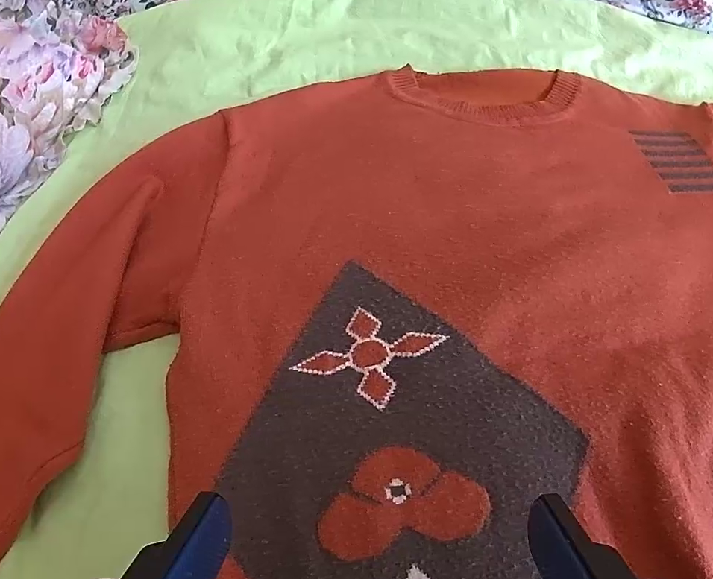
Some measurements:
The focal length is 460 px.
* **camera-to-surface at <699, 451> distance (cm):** 16
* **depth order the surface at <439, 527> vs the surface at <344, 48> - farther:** surface at <344, 48>
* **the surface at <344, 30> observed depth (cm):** 42
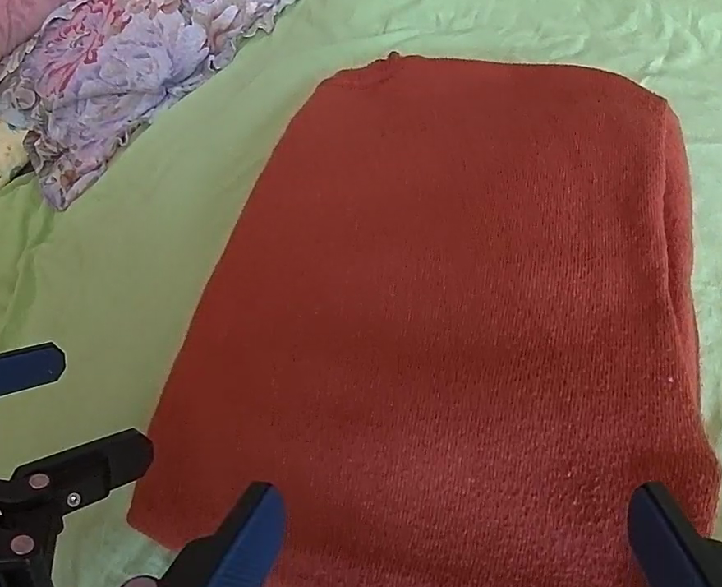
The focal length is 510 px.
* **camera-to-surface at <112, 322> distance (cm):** 35
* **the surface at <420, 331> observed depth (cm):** 19
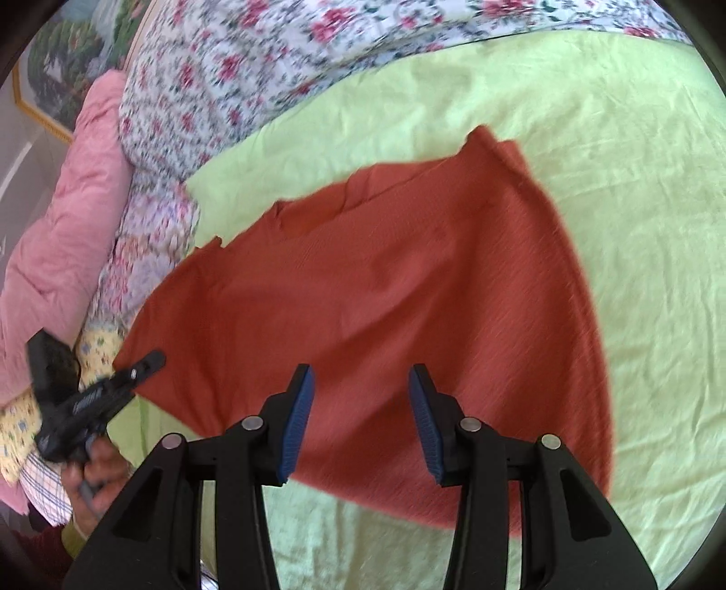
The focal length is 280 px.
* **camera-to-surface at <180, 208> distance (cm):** 53
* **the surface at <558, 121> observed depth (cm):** 15
